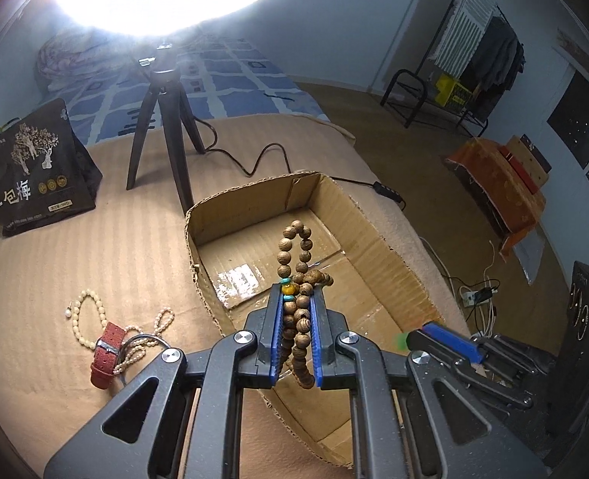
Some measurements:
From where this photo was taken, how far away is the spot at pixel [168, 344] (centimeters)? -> Around 18.4 centimetres.
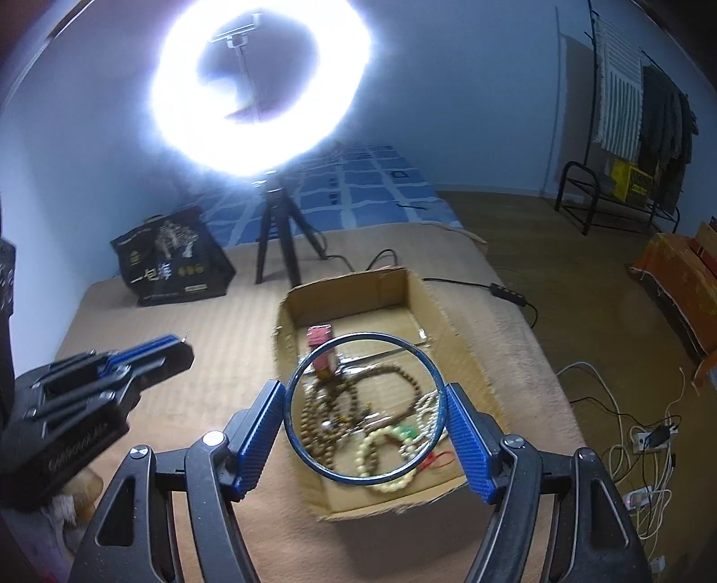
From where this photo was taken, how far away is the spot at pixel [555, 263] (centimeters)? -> Around 100.2 centimetres.
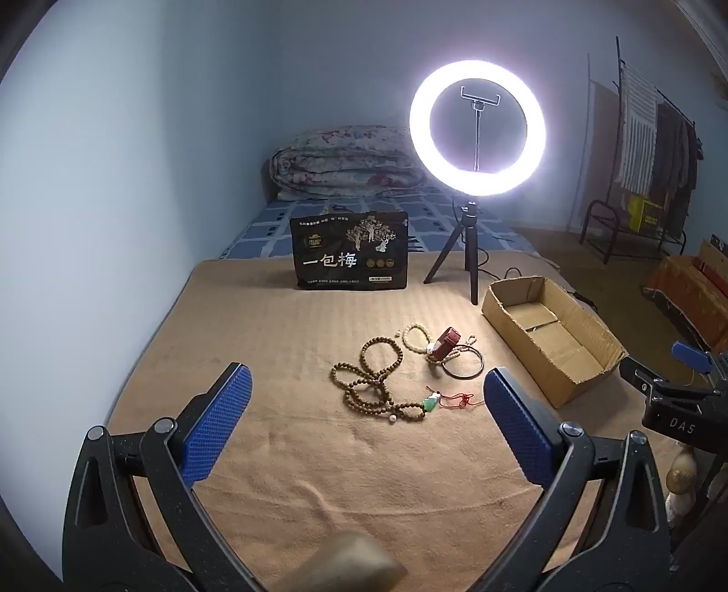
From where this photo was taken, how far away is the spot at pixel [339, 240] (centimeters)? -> Around 55.8 centimetres.
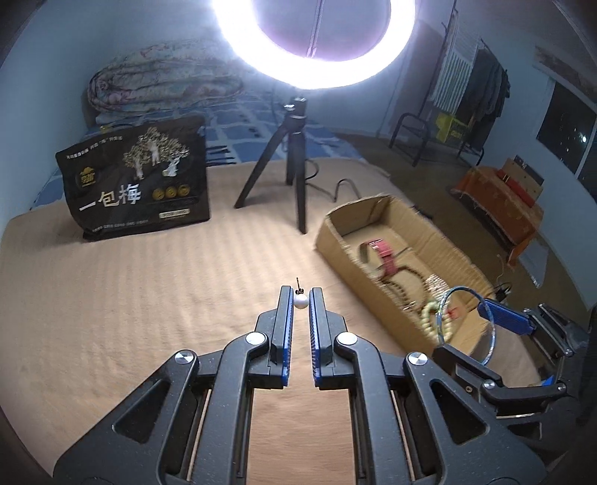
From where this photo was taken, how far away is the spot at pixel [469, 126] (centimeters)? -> Around 169.4 centimetres.
